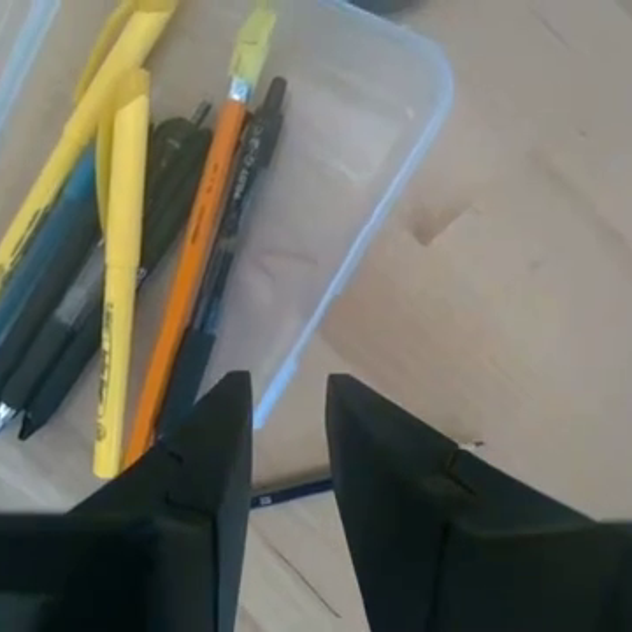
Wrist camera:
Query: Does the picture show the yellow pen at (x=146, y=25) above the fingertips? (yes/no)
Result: Yes.
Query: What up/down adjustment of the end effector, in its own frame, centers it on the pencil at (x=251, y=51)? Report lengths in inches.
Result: 2.8 inches up.
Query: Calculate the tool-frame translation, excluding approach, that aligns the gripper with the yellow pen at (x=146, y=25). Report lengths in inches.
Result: 1.6 inches to the left, 3.2 inches up.
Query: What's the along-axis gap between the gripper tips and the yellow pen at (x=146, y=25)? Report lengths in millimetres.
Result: 118 millimetres.
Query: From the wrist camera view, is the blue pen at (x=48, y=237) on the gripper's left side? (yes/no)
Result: Yes.
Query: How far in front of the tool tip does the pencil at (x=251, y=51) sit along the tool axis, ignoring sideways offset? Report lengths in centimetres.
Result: 9.5 centimetres.
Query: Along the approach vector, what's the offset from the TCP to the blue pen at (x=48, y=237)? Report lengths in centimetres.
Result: 10.3 centimetres.
